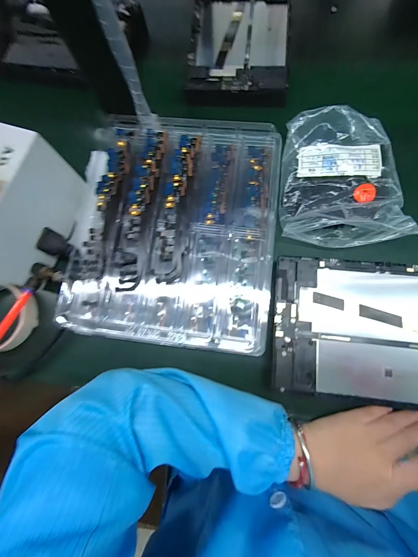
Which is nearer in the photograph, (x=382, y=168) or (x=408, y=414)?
(x=408, y=414)

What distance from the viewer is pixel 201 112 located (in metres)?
0.357

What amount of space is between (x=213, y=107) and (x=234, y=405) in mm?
392

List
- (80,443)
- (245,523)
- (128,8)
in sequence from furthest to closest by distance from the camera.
1. (128,8)
2. (245,523)
3. (80,443)

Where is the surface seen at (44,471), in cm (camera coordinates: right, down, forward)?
(-11.9, 14.0, 17.6)

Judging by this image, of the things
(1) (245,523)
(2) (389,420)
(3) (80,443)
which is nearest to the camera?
(3) (80,443)

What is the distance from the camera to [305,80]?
38.08 inches

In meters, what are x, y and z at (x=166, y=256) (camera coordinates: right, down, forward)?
(-0.048, -0.025, 0.275)

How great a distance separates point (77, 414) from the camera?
0.688ft

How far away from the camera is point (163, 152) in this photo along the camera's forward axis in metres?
0.296

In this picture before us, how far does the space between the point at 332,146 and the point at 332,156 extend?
1.1 centimetres

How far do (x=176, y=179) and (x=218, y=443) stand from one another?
0.933ft

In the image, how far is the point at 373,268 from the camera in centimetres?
27.2

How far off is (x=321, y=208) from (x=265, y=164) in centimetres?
8.9

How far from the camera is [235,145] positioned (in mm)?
304

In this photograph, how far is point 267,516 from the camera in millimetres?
236

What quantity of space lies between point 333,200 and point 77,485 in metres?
0.374

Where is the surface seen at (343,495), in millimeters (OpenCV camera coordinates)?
(124, 201, 225)

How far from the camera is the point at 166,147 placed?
0.297 m

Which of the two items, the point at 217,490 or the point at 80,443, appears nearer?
the point at 80,443

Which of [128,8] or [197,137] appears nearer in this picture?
[197,137]

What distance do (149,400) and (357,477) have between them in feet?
0.675

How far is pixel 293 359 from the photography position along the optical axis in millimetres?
255
